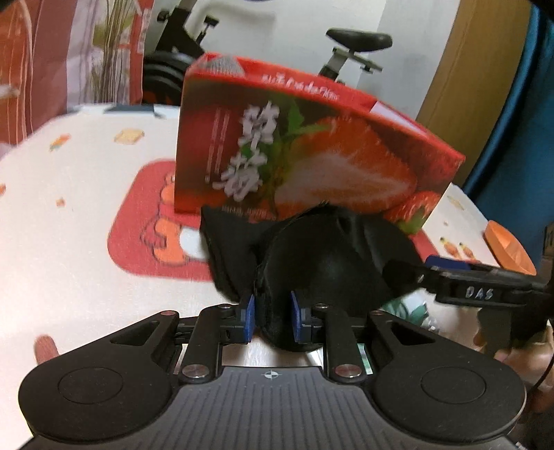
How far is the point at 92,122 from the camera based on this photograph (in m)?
0.336

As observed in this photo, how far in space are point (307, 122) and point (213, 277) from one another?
14.1cm

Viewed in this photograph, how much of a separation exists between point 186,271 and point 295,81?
1.099 feet

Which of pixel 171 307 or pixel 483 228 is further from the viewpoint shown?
pixel 483 228

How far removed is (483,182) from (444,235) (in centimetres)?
67.1

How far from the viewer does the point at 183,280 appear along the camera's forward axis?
7.12 inches

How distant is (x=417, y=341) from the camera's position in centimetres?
7.4

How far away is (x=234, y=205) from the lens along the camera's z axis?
9.25 inches

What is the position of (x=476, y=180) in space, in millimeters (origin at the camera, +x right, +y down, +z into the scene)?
(779, -202, 744)

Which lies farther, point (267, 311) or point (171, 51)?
point (171, 51)

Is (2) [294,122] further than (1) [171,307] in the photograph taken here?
Yes

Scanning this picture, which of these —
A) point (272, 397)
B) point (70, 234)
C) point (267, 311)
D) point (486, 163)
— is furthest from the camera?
point (486, 163)

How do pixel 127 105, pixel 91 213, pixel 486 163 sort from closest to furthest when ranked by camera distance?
pixel 91 213 < pixel 127 105 < pixel 486 163

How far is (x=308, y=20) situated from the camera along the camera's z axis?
0.863 metres

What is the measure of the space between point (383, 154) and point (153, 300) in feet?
0.754

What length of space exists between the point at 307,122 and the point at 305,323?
0.503 ft

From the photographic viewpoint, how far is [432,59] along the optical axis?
22.80 inches

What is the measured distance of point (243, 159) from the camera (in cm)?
20.3

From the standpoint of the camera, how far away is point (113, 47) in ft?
1.367

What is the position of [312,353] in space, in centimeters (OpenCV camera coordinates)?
(2.6, 8.0, 15.7)

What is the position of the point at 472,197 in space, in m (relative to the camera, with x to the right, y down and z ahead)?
(0.775, -0.139, 0.779)

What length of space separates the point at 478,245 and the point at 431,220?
124mm

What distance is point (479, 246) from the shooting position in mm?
365
